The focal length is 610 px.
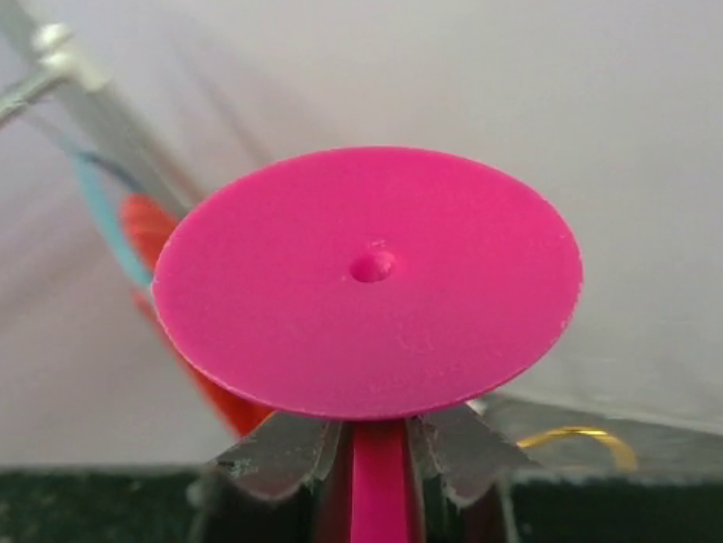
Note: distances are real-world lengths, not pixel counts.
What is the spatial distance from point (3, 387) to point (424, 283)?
0.810 metres

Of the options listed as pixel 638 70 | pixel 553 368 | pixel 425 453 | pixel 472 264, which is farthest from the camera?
pixel 553 368

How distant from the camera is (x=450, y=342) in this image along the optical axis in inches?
3.62

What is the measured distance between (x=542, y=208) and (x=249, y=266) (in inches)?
2.27

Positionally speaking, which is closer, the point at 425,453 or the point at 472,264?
the point at 425,453

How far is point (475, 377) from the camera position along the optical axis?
3.41 inches

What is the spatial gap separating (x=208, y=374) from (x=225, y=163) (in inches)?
26.54

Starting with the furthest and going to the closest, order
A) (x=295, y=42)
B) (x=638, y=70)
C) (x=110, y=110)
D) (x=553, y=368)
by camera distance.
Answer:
1. (x=553, y=368)
2. (x=110, y=110)
3. (x=295, y=42)
4. (x=638, y=70)

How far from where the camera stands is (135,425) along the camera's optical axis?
87.5 centimetres

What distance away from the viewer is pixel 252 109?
0.630m

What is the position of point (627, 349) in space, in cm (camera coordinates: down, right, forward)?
(7.4, 25.0, 55.7)

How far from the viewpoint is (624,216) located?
1.497 feet

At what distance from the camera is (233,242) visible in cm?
11.3

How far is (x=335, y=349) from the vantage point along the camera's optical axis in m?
0.093

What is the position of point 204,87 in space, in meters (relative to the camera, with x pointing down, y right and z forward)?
(-0.195, -0.167, 0.654)

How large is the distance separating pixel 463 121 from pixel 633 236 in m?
0.161

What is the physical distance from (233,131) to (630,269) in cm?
43.6

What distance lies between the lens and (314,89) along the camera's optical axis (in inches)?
21.80

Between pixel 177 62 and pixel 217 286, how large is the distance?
61.0 cm

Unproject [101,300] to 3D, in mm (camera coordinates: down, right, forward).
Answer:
(40, -356, 842)

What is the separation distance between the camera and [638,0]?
0.346 meters

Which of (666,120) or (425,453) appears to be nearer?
(425,453)

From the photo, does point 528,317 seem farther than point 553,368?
No
